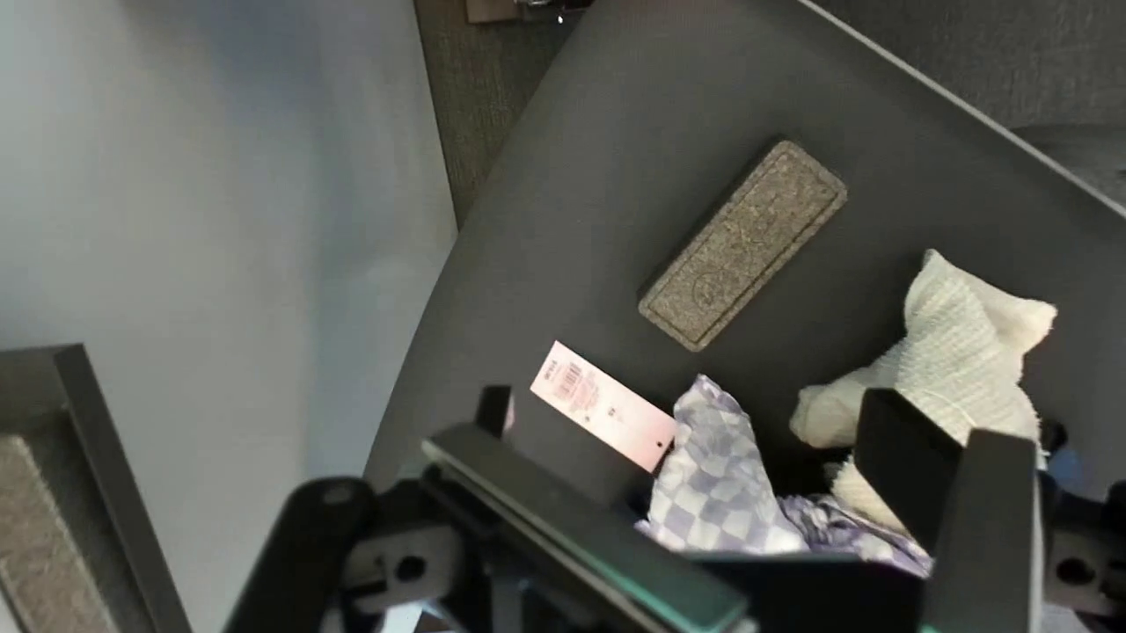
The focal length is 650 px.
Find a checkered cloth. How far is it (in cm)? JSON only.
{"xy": [717, 484], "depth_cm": 37.8}
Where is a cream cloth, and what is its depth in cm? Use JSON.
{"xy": [959, 352], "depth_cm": 34.2}
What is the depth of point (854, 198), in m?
0.377
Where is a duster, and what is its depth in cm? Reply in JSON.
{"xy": [743, 246], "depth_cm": 38.5}
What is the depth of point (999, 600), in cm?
7.4
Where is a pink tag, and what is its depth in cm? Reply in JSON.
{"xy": [606, 407], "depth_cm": 44.4}
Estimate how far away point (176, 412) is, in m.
0.469
